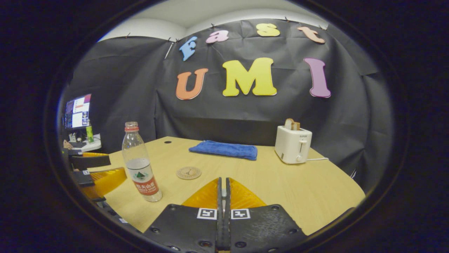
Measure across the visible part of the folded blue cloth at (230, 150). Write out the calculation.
True size ~ 32.8 cm
Opposite edges: (194, 146), (257, 153)
Size in pixels = sqrt((257 - 194)**2 + (153 - 146)**2) = 63 px
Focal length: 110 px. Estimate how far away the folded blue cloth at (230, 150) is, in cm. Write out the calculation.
Depth = focal length * true size / size in pixels = 110 * 32.8 / 63 = 57.3 cm
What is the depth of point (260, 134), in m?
0.650
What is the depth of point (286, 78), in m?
0.523
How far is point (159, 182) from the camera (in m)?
0.265
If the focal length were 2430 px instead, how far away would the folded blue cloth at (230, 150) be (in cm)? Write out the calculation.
Depth = focal length * true size / size in pixels = 2430 * 32.8 / 63 = 1265.1 cm
